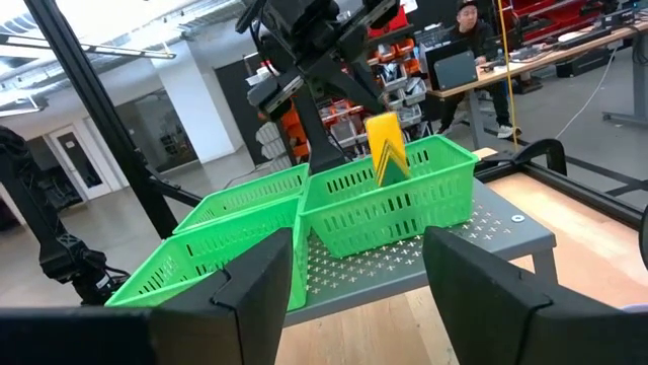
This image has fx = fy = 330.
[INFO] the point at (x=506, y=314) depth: 6.3 centimetres
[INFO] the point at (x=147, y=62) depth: 432.4 centimetres
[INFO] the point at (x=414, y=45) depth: 206.6 centimetres
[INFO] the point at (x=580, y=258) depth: 40.2 centimetres
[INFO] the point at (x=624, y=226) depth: 42.6 centimetres
